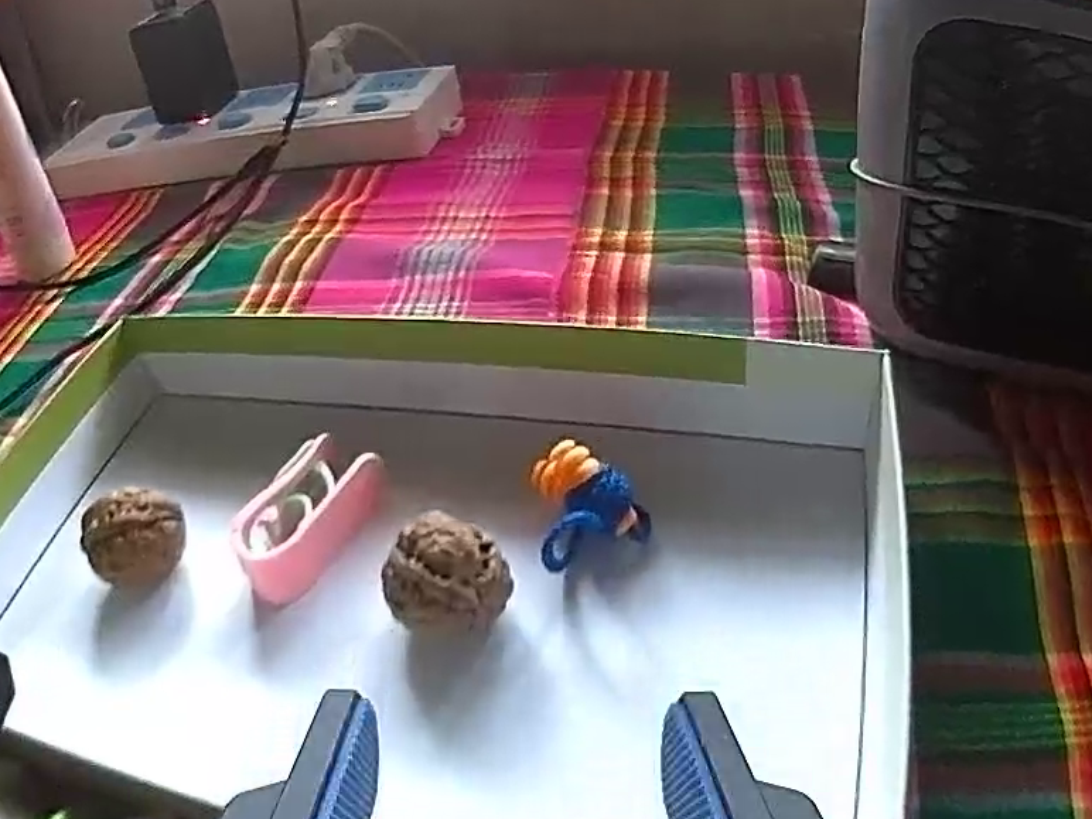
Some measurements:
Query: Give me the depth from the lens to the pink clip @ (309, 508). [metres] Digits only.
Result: 0.224
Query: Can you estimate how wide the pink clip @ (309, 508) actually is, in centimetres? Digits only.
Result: 2.6
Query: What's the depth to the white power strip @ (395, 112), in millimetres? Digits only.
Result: 397
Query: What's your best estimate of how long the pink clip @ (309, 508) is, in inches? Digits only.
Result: 1.8
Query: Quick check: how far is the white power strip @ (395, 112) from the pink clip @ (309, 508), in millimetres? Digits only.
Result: 258
